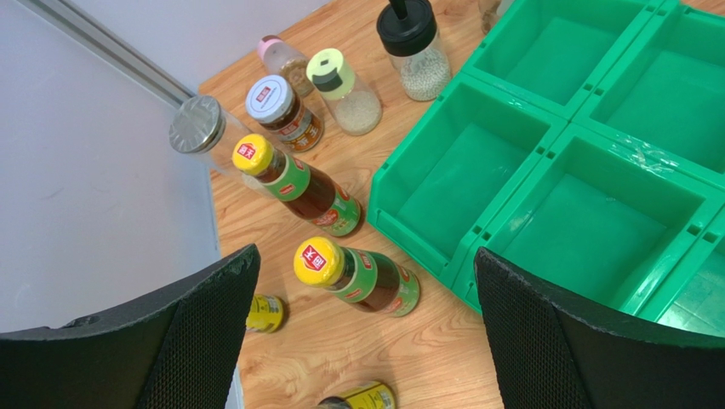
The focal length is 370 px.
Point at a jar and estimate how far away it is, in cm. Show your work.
Location: (277, 110)
Edges: (254, 84), (314, 144)
Apparent span = √((314 − 254)² + (144 − 84)²) = 85 px
Actual span ≈ 10.6 cm
Depth = focal length × actual span ÷ apparent span = 370 × 10.6 ÷ 85 = 46.1 cm
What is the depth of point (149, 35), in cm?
56.0
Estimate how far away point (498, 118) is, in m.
0.379
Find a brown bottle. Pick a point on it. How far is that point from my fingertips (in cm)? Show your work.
Where the fingertips would meet: pixel (365, 253), depth ≈ 14.9 cm
Brown bottle: pixel (305, 189), depth ≈ 33.9 cm
Ahead = object depth − fingertip depth = 33.9 − 14.9 = 19.0 cm
Right of the fingertips ≈ -5.7 cm
Down from the fingertips ≈ -3.6 cm
Total distance = √(ahead² + right² + down²) = √(19.0² + (-5.7)² + (-3.6)²) = 20.2 cm
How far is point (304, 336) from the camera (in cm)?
42.9
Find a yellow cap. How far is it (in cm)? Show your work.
Location: (318, 256)
Edges: (293, 262), (343, 262)
Apparent span = 343 − 293 = 50 px
Actual span ≈ 3.3 cm
Depth = focal length × actual span ÷ apparent span = 370 × 3.3 ÷ 50 = 24.4 cm
